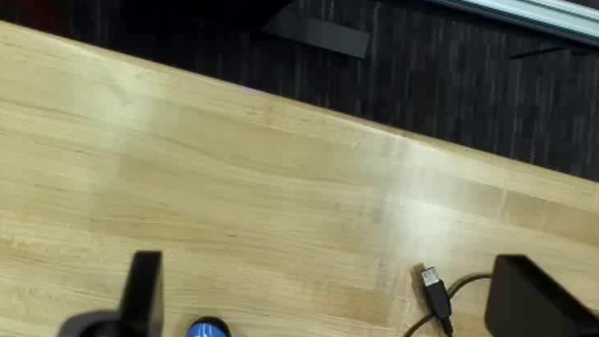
Which of these two is further from the camera: the surface at column 472, row 63, the surface at column 566, row 252?
Answer: The surface at column 472, row 63, I'd say.
farther from camera: the surface at column 478, row 279 or the surface at column 436, row 47?
Answer: The surface at column 436, row 47, it's more distant.
Give me the depth of the surface at column 304, row 13.
Answer: Around 1.486 m.
Estimate the true distance between the surface at column 304, row 13 and the surface at column 436, row 47.
Answer: roughly 0.350 m
Compute the depth of the surface at column 295, row 273 in camera coordinates.
Answer: Depth: 0.472 m.
